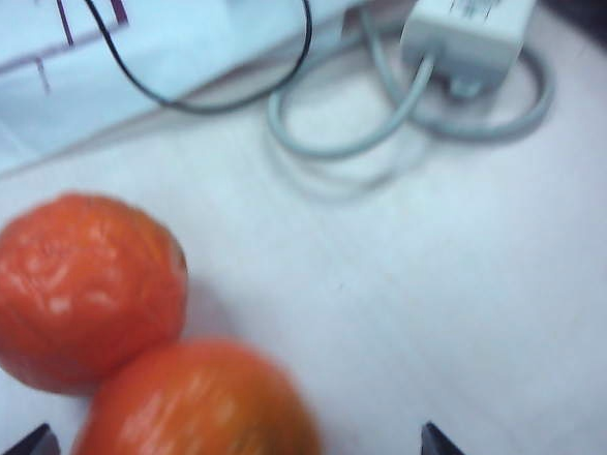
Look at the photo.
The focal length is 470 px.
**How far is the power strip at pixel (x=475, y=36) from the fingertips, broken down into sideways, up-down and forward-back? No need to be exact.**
Right by 0.10 meters, up by 0.05 meters, forward by 0.19 meters

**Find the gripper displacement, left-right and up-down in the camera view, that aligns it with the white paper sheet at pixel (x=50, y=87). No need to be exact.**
Left by 0.12 meters, up by 0.02 meters

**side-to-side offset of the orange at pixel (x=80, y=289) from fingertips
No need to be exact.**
Left by 0.06 meters

